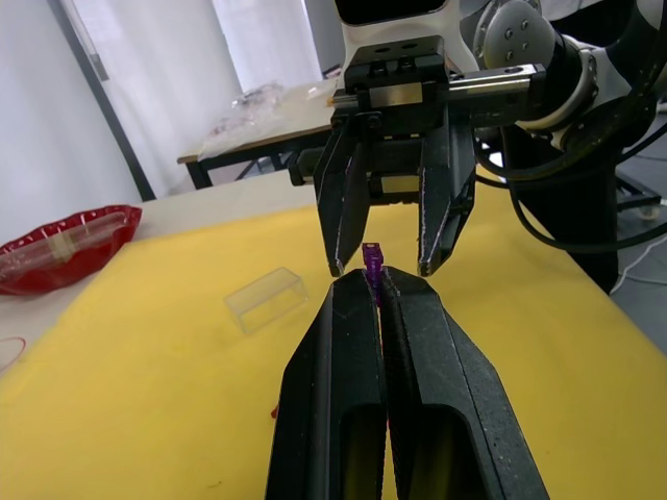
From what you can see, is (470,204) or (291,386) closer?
(291,386)

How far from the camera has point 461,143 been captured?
5.71 inches

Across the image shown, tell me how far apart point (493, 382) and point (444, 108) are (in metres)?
0.12

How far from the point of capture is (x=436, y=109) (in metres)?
0.16

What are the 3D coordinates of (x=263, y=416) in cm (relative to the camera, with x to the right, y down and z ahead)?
(-4.4, 10.7, 25.9)

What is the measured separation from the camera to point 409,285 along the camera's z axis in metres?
0.08

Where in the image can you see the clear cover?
(265, 298)

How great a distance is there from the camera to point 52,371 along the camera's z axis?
36.8cm

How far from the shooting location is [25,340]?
0.45m

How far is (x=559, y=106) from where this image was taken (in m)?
0.28

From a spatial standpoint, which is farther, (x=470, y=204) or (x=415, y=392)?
(x=470, y=204)

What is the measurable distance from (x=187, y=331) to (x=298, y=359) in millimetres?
323

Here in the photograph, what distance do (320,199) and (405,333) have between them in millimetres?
77

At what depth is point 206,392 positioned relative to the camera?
0.956 feet

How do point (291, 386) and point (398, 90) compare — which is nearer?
point (291, 386)

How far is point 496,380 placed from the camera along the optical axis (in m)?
0.06

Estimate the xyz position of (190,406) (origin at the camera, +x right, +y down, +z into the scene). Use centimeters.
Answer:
(-9.9, 11.1, 28.3)

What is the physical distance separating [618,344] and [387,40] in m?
0.21
